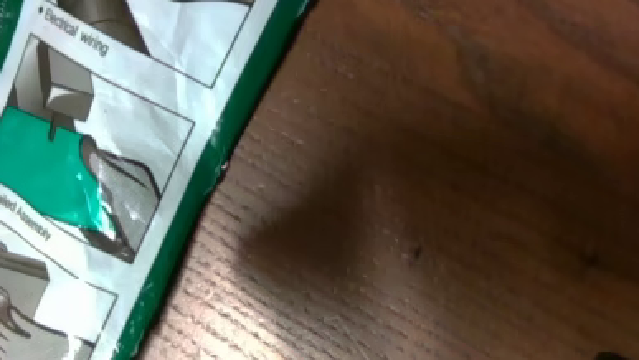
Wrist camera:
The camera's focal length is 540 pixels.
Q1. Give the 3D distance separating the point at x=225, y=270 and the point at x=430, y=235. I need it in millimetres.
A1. 53 millimetres

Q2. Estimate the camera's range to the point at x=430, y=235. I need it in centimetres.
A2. 12.8 centimetres

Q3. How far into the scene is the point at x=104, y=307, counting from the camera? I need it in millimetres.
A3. 130 millimetres

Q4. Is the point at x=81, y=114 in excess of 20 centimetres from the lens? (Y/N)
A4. N

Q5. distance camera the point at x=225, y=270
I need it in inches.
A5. 5.4 inches

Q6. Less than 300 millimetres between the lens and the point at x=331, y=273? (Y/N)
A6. Y

